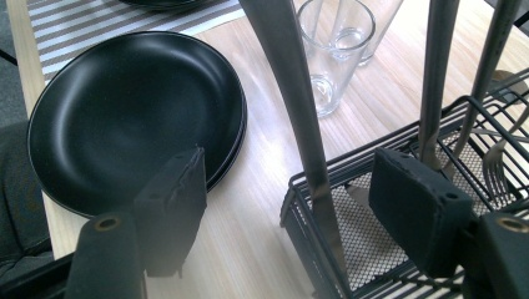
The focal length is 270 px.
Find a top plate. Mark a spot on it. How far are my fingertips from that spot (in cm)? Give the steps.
Where the fingertips would meet: pixel (285, 164), depth ≈ 11.2 cm
Top plate: pixel (142, 101), depth ≈ 29.9 cm
Forward = object depth - fingertip depth = 29.9 - 11.2 = 18.7 cm
Right of the fingertips ≈ -14.2 cm
Down from the fingertips ≈ -5.9 cm
Straight-line distance = √(forward² + right² + down²) = √(18.7² + (-14.2)² + (-5.9)²) = 24.2 cm
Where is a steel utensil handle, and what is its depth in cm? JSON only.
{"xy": [500, 40], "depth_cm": 13.4}
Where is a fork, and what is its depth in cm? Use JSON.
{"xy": [493, 158], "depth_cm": 22.8}
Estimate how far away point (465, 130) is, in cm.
17.3
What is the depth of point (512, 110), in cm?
30.6
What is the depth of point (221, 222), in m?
0.261
